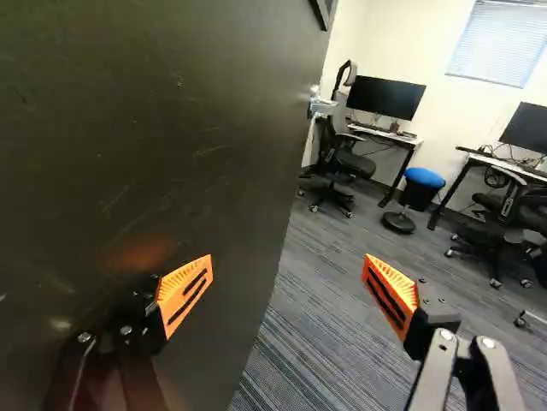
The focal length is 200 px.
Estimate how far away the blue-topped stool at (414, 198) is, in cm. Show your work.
Real size ≈ 60.0 cm
Opposite edges: (398, 231), (429, 170)
Size in pixels = √((429 - 398)² + (231 - 170)²) = 68 px
Distance from the camera = focal length · real size / size in pixels = 200 · 60.0 / 68 = 176.5 cm
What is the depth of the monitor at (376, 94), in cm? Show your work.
Real size ≈ 78.8 cm
Opposite edges: (350, 89), (419, 103)
Size in pixels = √((419 - 350)² + (103 - 89)²) = 70 px
Distance from the camera = focal length · real size / size in pixels = 200 · 78.8 / 70 = 225.1 cm
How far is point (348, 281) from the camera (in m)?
1.365
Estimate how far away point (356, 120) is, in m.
2.806
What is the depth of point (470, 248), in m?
1.876
